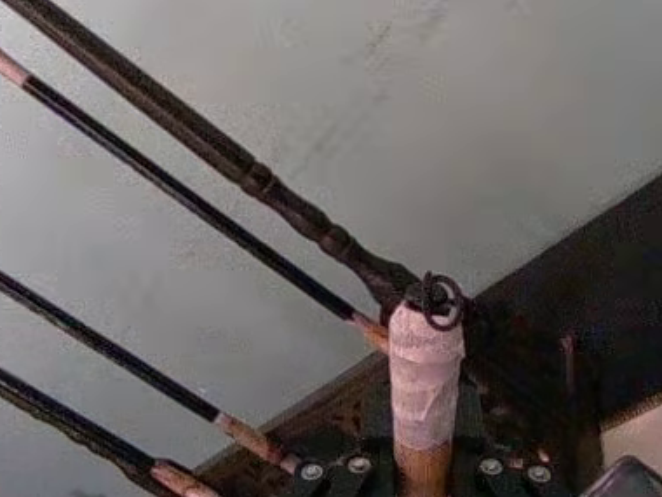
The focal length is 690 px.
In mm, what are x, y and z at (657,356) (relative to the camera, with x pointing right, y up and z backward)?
(157, -52, -324)

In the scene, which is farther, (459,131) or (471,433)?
(459,131)

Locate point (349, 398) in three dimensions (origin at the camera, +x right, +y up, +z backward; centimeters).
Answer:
(1.0, -7.4, -34.8)

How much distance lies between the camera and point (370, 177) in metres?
0.460

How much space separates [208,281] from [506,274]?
0.789ft

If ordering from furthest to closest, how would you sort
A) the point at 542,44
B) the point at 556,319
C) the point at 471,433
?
the point at 556,319, the point at 542,44, the point at 471,433

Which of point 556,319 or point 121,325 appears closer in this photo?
point 556,319

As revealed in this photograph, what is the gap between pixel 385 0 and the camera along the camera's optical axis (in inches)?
14.72

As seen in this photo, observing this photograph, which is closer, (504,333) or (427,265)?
(504,333)

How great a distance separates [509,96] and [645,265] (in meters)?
0.124

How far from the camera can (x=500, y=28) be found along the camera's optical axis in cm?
36.9

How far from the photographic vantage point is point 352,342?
584 mm

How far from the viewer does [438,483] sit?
0.476 ft

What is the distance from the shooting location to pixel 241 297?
57.7 cm

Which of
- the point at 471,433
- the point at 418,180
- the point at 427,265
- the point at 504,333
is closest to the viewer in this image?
the point at 471,433

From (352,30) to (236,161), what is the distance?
16.6cm

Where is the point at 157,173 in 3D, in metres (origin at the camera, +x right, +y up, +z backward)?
(-0.065, 0.029, -0.265)

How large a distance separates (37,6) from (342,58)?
0.200m

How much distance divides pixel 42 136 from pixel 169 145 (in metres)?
0.099

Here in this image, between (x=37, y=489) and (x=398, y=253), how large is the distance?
654mm

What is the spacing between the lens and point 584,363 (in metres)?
0.345

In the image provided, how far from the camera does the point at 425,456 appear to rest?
14.2 centimetres

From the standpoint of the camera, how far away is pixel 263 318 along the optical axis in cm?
58.8
